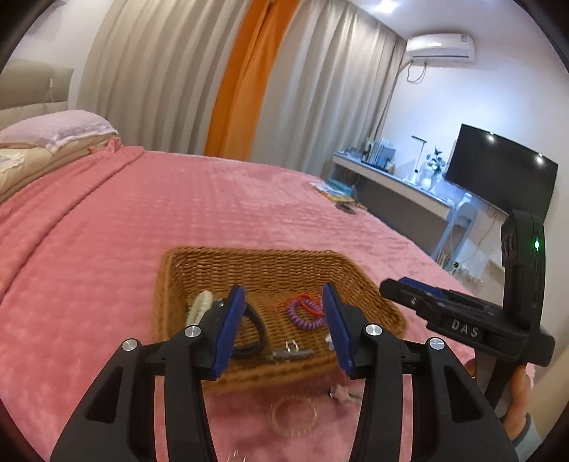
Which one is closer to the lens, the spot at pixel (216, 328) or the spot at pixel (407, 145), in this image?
the spot at pixel (216, 328)
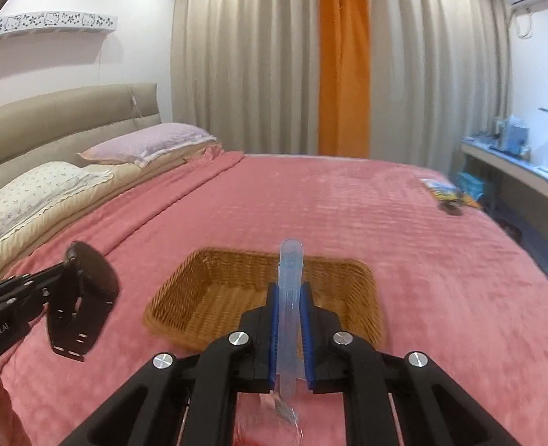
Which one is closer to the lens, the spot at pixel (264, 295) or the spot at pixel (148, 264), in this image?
the spot at pixel (264, 295)
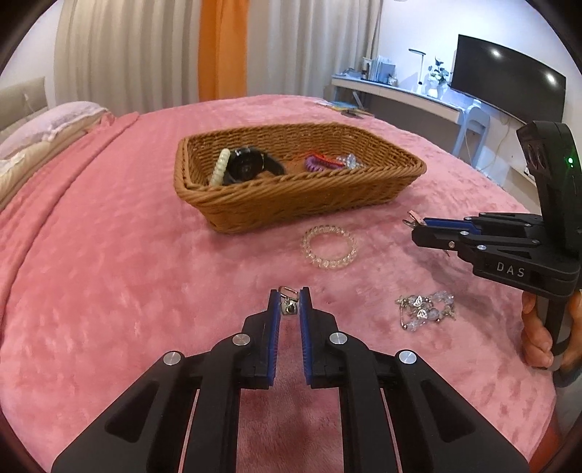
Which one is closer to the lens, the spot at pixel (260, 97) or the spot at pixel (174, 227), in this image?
the spot at pixel (174, 227)
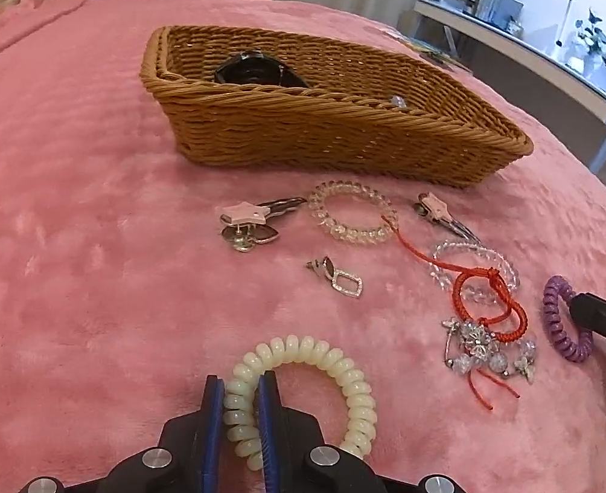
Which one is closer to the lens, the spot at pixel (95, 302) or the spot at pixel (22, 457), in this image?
the spot at pixel (22, 457)
